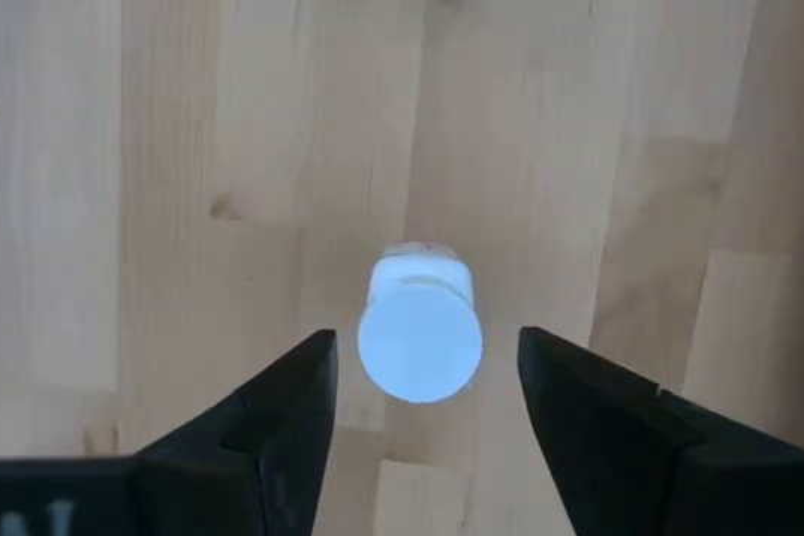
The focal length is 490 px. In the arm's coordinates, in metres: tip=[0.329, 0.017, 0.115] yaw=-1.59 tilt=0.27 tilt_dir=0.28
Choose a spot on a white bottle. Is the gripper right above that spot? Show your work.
White bottle: pixel (419, 333)
Where the gripper would land: (430, 313)
Gap right in the image ≈ -0.003 m
Gap up in the image ≈ -0.006 m
Image right, in the arm's axes = (cos(yaw), sin(yaw)) = (cos(-1.59), sin(-1.59)) = (-0.019, -1.000)
Image up, in the arm's axes = (-sin(yaw), cos(yaw)) = (1.000, -0.019)
Move = gap right * image right + gap up * image up = -0.003 * (-0.019, -1.000) + (-0.006) * (1.000, -0.019) = (-0.006, 0.003) m
Target = tip + move = (0.329, 0.017) + (-0.006, 0.003) = (0.323, 0.020) m
Length of the move = sqrt((-0.006)^2 + 0.003^2) = 0.007 m
Lined up (within 0.02 m)? 0.007 < 0.02, so yes
